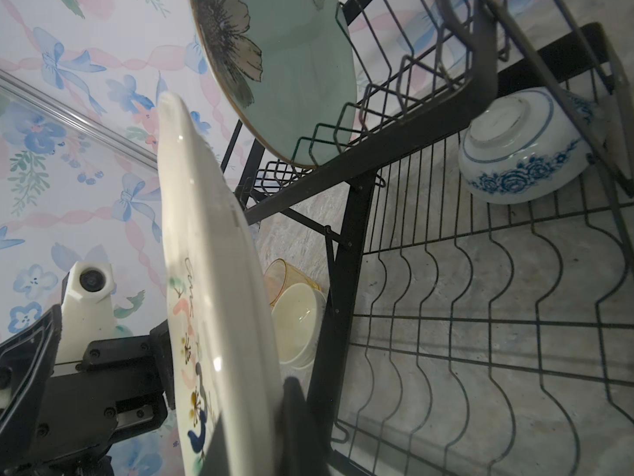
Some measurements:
1. I'd like the distance from the camera to the spot at (169, 389). Give it in cm. Return JSON.
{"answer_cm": 22}
2. The spot at (387, 460) closer than the spot at (524, 144)? Return JSON.
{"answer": false}
3. what is distance of the spot at (314, 336) to the camera
Give it in cm. Return JSON.
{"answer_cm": 40}
4. What distance separates the spot at (494, 167) from the camera in cm? Return JSON.
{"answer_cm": 32}
5. In the actual world, the spot at (565, 346) is how far from the spot at (169, 389) in cm? Return JSON.
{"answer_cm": 33}
6. Does the spot at (185, 27) lie farther from the camera than the spot at (565, 346)? Return JSON.
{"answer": true}
